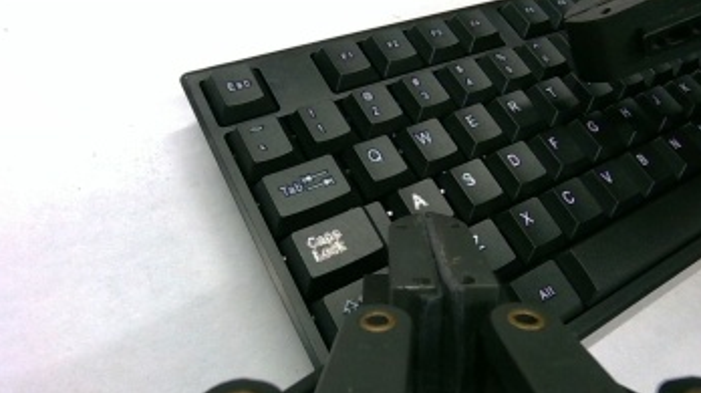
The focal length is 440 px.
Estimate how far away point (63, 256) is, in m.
0.122
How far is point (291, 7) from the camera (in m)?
0.190
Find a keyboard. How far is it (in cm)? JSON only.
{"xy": [426, 113], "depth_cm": 14.6}
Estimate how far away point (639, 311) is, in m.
0.148
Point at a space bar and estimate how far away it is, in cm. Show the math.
Position in the image: (603, 263)
Opposite edges: (662, 198), (689, 241)
Size in pixels = √((689 - 662)² + (241 - 198)²) = 51 px
True size ≈ 1.6 cm
Depth = focal length × true size / size in pixels = 440 × 1.6 / 51 = 13.8 cm
